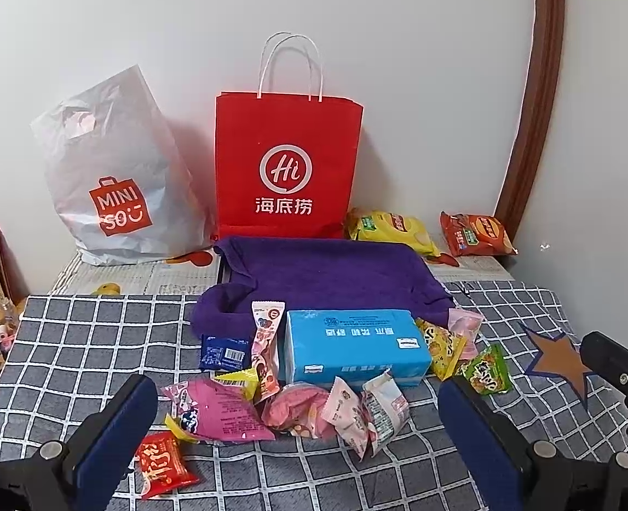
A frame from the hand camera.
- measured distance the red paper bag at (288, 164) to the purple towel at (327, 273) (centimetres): 18.9
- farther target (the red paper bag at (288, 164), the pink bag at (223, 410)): red paper bag
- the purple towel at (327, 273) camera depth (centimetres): 55.2
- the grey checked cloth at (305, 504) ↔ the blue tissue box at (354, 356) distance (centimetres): 15.7
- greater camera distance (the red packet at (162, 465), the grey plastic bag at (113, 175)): grey plastic bag
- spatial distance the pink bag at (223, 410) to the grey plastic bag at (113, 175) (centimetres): 37.6
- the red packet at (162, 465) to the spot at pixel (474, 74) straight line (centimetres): 83.8
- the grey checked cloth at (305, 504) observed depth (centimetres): 23.5
